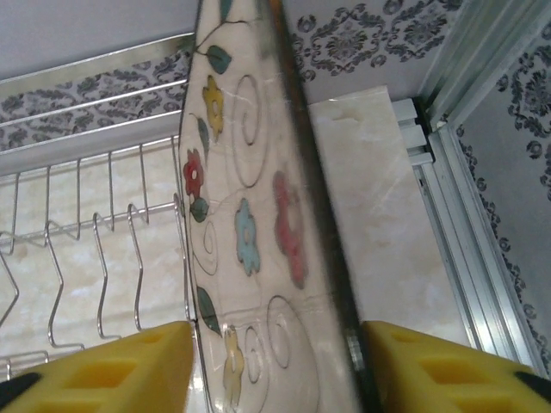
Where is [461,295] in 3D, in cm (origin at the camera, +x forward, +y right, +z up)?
(28.8, 16.0, -7.3)

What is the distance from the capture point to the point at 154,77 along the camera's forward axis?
254 millimetres

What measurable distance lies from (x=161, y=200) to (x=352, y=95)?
203 mm

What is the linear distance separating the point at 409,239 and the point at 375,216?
0.109 feet

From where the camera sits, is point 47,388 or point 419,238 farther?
point 419,238

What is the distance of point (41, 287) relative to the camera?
30.4 centimetres

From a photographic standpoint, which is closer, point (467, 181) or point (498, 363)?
point (498, 363)

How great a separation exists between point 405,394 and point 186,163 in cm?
22.4

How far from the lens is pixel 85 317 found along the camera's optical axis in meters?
0.293

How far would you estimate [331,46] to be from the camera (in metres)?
0.255

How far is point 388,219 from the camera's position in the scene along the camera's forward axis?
0.946ft

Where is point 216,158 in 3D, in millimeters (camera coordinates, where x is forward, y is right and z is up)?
(181, -31, 27)

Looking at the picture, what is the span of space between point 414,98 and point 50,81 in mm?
313

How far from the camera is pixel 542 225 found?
254 mm

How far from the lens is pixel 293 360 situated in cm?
10.9

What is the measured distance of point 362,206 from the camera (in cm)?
29.4

